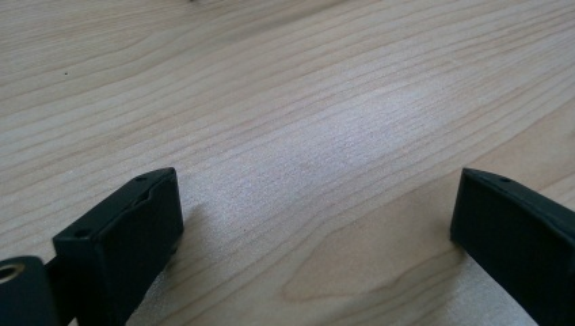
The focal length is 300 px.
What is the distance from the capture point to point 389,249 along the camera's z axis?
3.77 inches

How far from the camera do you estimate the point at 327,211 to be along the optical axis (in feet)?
0.33

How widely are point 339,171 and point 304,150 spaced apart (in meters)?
0.02

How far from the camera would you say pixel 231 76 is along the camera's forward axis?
128mm

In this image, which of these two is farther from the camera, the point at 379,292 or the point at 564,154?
the point at 564,154

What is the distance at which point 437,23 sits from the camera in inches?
5.71

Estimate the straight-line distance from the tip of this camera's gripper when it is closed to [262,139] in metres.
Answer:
0.03

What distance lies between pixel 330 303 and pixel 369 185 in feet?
0.14

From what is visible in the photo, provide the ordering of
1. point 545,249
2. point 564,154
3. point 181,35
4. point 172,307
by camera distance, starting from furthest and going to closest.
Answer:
point 181,35, point 564,154, point 172,307, point 545,249

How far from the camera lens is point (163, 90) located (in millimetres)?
125

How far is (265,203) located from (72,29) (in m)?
0.13

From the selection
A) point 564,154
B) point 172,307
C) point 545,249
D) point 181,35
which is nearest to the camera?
point 545,249

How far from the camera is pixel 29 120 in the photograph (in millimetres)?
118

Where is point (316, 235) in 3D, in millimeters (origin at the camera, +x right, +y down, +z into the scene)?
(10, 24, 98)

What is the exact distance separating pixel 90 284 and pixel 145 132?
0.07m

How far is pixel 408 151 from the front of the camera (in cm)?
11.2

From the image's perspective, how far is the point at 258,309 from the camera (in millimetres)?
88

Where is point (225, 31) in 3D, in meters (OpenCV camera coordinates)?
(-0.030, -0.063, 0.141)

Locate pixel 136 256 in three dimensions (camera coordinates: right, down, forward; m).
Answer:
(-0.035, 0.021, 0.067)

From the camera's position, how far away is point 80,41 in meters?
0.14

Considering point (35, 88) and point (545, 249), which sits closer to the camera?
point (545, 249)

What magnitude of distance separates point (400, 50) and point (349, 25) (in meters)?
0.03

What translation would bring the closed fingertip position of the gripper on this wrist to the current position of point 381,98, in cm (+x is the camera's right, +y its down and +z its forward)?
(3.0, -3.5, 1.0)

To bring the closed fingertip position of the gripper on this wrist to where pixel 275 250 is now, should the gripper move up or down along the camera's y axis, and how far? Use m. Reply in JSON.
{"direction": "down", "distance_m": 0.021}

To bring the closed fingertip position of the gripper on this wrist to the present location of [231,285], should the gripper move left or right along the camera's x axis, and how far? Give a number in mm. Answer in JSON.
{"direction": "left", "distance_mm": 27}

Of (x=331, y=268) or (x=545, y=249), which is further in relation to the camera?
(x=331, y=268)

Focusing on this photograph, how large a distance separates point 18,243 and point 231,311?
0.244 feet
